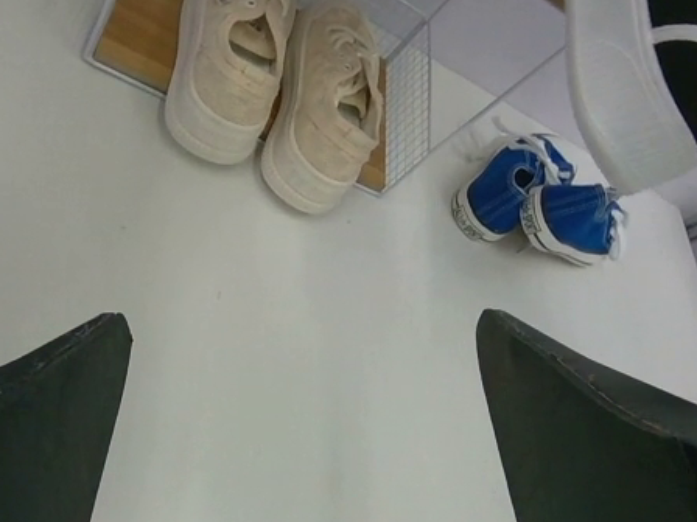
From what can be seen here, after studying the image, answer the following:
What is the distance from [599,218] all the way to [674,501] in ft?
2.02

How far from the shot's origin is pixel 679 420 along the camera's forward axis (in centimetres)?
8.5

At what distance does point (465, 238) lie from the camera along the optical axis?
661mm

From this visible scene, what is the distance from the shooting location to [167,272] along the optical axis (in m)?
0.44

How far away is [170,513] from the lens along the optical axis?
0.37 meters

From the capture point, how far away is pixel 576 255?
700mm

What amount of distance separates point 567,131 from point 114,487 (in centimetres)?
76.6

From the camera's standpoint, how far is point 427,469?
0.50 m

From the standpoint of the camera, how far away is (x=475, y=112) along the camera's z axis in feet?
2.58

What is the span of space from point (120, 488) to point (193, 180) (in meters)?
0.24

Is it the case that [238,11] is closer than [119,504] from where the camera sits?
No

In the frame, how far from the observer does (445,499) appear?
1.631ft

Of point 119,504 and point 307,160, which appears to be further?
point 307,160

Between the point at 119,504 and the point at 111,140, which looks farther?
the point at 111,140

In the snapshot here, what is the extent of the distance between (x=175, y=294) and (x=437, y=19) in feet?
1.62

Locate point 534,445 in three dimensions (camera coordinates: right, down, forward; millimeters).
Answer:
(34, 34, 117)

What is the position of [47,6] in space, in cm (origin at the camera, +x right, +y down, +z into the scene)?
(-24.8, -20.9, 47.4)

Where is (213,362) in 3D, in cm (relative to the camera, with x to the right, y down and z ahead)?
(-9.6, 7.3, 42.9)

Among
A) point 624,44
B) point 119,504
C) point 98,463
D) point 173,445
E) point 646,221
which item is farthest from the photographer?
point 646,221

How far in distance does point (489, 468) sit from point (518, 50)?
510 mm

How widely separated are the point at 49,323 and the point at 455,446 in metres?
0.34

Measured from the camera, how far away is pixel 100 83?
473 mm

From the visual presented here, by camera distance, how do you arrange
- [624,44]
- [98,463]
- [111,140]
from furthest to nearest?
1. [111,140]
2. [624,44]
3. [98,463]
